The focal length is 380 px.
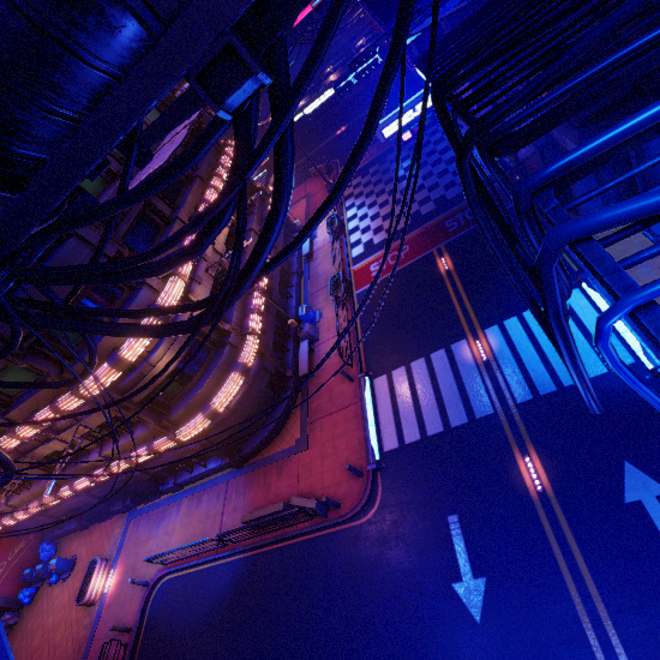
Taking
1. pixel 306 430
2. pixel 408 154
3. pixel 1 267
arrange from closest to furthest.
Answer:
pixel 1 267 < pixel 306 430 < pixel 408 154

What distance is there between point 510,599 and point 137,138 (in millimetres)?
14323

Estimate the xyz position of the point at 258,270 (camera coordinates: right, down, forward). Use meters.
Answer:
(-0.84, -0.71, 4.51)

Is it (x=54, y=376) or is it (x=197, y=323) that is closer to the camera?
(x=197, y=323)

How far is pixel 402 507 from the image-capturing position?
15.0 meters

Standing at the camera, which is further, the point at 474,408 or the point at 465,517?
the point at 474,408

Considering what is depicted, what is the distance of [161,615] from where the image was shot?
19.3 meters

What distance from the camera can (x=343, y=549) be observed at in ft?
50.8

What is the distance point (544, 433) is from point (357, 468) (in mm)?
7513

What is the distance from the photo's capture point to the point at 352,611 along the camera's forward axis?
14041 mm

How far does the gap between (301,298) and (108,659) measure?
2174cm

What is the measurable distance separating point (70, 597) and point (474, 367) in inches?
1085

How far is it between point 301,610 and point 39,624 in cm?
2073

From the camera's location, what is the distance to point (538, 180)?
6.63ft

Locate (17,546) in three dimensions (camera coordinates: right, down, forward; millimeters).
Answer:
(-22038, 15182, 28035)

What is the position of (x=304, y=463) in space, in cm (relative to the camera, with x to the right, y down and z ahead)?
(-124, 637, 1884)

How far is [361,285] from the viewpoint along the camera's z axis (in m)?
24.4

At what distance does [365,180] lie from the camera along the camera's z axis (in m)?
32.4

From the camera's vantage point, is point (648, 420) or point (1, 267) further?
point (648, 420)

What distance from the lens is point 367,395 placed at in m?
18.8

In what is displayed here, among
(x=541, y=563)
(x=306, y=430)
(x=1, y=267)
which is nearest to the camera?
(x=1, y=267)

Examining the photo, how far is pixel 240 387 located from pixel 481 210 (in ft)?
58.1

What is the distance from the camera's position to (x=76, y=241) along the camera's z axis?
46.4 ft
